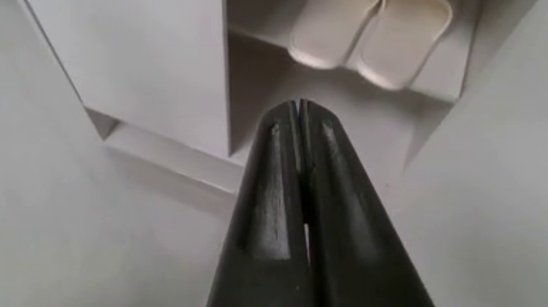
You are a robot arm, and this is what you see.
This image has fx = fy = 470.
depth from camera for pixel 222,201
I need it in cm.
roughly 79.8 cm

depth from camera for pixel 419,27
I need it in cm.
roughly 49.0 cm

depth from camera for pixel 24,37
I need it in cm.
roughly 91.5 cm

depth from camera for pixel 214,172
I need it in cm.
roughly 79.0 cm

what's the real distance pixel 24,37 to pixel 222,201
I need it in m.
roughly 0.535 m

